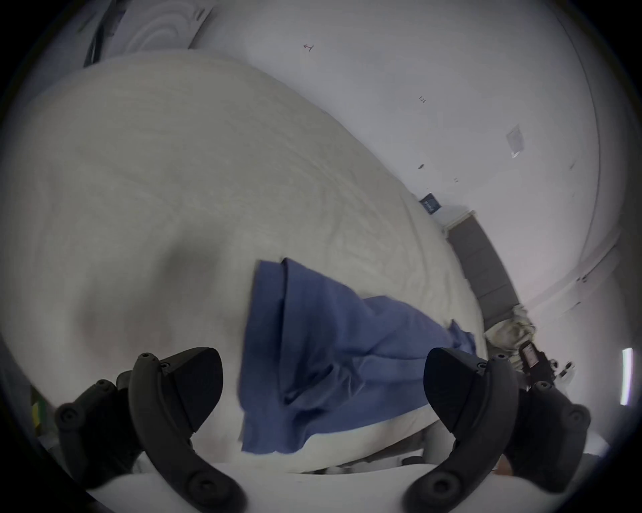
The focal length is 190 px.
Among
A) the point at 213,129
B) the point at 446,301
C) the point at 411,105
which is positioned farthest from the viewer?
the point at 411,105

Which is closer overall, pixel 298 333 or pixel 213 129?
pixel 298 333

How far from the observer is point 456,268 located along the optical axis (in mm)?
911

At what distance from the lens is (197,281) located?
12.2 cm

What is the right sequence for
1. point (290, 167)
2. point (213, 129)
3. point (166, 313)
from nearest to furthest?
point (166, 313) < point (213, 129) < point (290, 167)

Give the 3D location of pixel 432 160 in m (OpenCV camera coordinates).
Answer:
(0.715, -0.622, 0.992)

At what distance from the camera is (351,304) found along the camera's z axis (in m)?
0.205

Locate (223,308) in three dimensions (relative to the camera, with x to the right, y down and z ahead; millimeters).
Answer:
(-73, 38, 127)

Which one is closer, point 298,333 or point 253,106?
point 298,333

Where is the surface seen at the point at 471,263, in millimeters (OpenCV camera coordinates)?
(1003, 39, 1022)

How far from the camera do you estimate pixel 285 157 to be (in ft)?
0.909

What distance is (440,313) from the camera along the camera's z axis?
44.2cm

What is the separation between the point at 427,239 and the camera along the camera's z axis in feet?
2.315

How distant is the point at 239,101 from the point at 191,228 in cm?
33.5

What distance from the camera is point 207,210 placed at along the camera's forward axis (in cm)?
15.1

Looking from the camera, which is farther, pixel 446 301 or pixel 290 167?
pixel 446 301

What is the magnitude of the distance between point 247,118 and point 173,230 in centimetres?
27.0

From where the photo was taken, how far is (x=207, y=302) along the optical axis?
0.120 m

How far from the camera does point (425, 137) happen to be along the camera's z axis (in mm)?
888

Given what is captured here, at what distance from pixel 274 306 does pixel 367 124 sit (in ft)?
3.656

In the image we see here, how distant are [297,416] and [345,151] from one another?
0.606 meters

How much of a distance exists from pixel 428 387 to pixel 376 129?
3.858 ft

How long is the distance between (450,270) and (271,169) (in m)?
0.864
